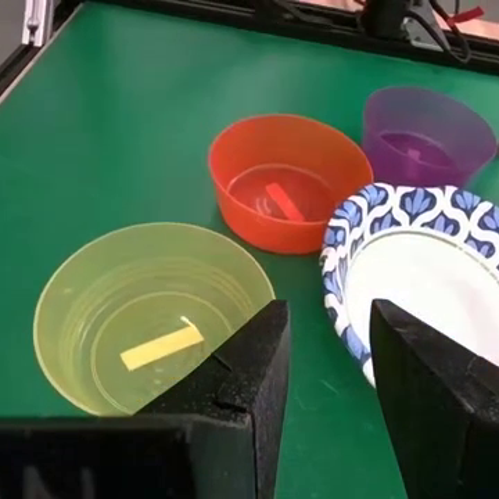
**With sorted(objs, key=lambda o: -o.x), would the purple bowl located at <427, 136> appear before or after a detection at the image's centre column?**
Before

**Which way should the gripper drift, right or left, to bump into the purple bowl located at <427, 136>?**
Right

